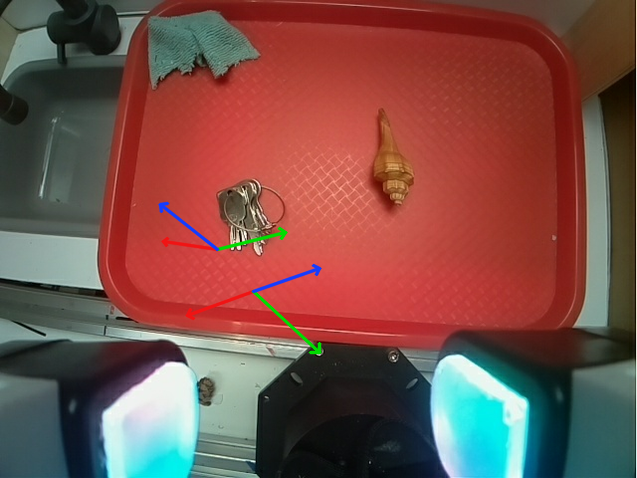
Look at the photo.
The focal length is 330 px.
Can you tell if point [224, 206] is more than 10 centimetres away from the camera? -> yes
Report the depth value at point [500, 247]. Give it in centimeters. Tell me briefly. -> Around 28.3 centimetres.
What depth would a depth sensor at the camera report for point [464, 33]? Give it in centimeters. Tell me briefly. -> The camera is 29.7 centimetres from point [464, 33].
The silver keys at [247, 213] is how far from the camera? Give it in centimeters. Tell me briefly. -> About 28.0 centimetres.
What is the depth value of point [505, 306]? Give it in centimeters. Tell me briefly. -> Somewhere near 27.9 centimetres.
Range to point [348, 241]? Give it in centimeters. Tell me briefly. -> The depth is 28.6 centimetres.
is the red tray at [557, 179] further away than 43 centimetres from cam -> no
